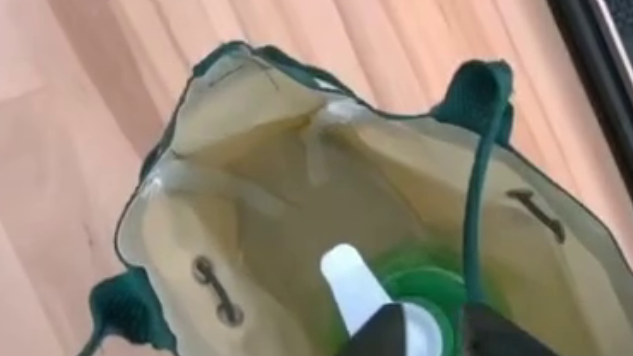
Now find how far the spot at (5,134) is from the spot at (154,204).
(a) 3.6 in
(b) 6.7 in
b
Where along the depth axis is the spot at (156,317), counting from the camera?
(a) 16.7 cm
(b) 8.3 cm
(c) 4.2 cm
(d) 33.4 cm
a
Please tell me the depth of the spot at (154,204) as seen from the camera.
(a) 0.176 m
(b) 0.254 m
a
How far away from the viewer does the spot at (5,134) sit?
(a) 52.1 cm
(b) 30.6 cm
b
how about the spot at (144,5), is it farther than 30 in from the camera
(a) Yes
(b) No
b
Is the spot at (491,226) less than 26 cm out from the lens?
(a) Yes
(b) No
a
